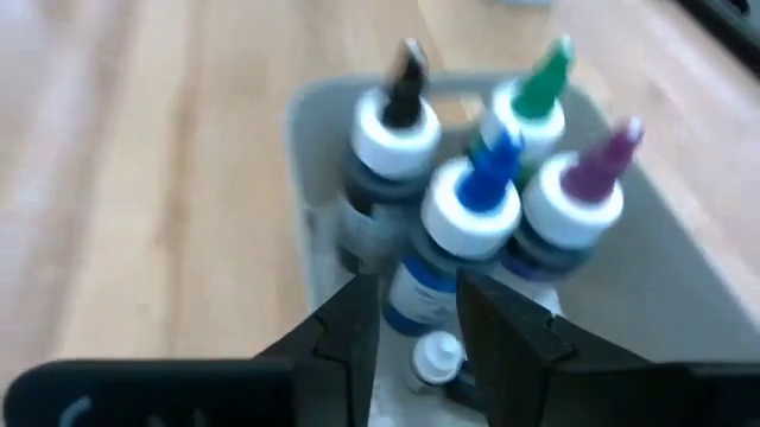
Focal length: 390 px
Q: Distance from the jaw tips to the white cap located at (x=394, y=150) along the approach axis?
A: 0.027 m.
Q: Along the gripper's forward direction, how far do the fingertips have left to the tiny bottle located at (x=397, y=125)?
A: 0.030 m.
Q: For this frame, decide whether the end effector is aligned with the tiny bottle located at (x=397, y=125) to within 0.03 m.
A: No.
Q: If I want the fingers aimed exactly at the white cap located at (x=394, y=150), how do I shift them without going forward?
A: Left by 0.006 m; up by 0.032 m.
